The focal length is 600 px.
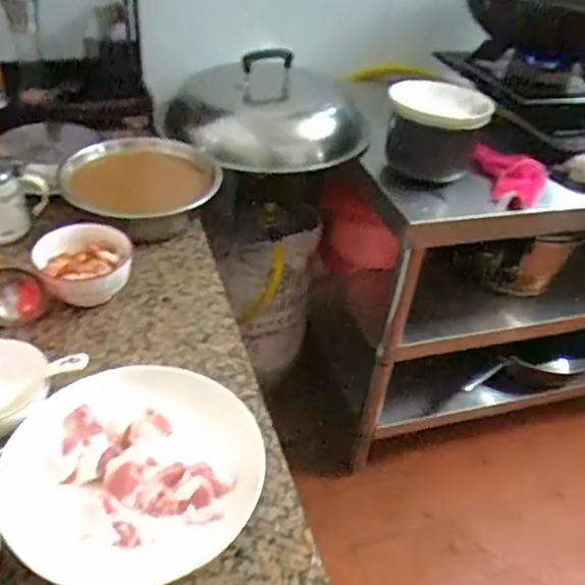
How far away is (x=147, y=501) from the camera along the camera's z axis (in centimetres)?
53.0

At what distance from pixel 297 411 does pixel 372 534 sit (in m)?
0.331

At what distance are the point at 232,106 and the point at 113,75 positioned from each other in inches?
8.98

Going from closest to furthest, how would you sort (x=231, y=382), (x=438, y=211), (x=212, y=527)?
(x=212, y=527), (x=231, y=382), (x=438, y=211)

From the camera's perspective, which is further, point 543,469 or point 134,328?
point 543,469

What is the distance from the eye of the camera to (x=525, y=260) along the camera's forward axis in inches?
47.18

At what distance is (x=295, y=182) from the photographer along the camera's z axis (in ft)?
3.685

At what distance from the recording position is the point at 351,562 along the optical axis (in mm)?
1312

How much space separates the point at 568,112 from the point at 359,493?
38.56 inches

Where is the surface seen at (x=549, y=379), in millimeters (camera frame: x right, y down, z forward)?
(650, 220, 1506)

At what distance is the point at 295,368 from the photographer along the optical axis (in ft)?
4.769

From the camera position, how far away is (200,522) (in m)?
0.521

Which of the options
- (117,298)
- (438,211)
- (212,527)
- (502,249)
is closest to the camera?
(212,527)

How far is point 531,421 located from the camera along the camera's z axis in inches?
60.85

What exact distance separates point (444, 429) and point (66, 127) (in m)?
1.090

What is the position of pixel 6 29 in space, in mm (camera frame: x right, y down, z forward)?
(-526, -485, 1097)

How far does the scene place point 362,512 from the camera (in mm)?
1397

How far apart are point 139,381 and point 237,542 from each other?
18.4 centimetres

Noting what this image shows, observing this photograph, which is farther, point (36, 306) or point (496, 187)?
point (496, 187)

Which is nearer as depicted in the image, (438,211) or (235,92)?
(438,211)

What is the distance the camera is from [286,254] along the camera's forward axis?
137.6 centimetres

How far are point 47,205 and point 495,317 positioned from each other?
98.0 cm

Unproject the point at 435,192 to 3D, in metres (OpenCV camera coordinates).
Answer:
(0.244, -0.171, 1.014)
